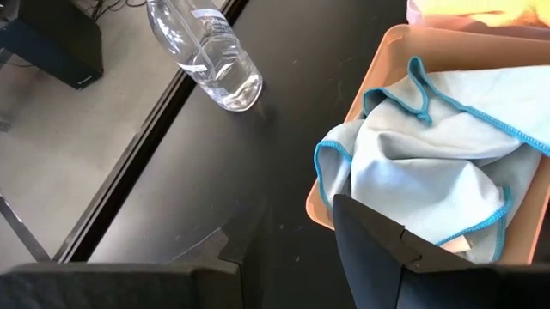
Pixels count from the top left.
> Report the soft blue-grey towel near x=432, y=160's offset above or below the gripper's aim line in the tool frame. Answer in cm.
Down by 3.0 centimetres.
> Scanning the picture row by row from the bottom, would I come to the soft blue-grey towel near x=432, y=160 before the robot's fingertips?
No.
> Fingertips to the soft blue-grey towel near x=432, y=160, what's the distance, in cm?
18.4 centimetres.
